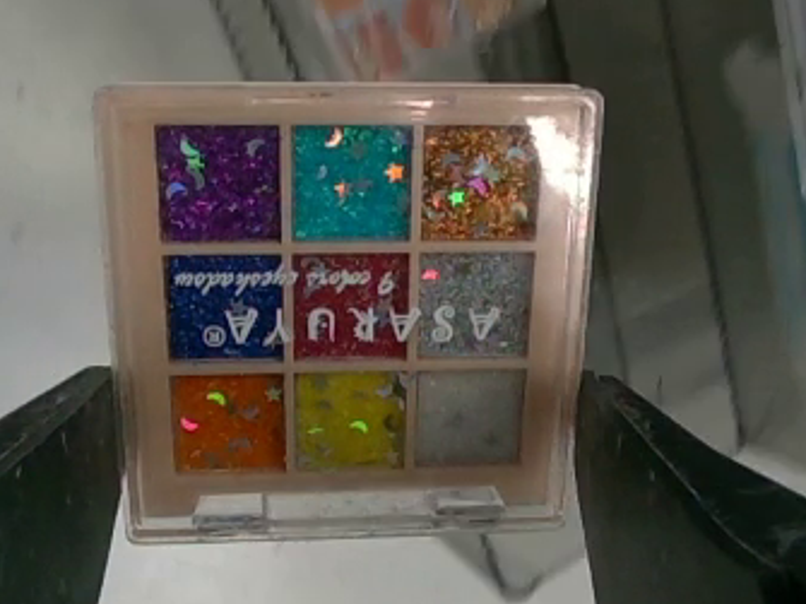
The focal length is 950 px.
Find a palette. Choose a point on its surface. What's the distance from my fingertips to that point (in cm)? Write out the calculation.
Where the fingertips would meet: at (349, 395), depth: about 14.9 cm
Palette: at (350, 261), depth: about 13.9 cm
Forward = object depth - fingertip depth = 13.9 - 14.9 = -1.0 cm
Right of the fingertips: about 0.0 cm
Down from the fingertips: about -2.1 cm
Total distance = sqrt(forward^2 + right^2 + down^2) = sqrt((-1.0)^2 + 0.0^2 + (-2.1)^2) = 2.3 cm
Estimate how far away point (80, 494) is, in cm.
12.5
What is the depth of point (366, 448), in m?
0.146
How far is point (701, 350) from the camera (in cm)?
28.7
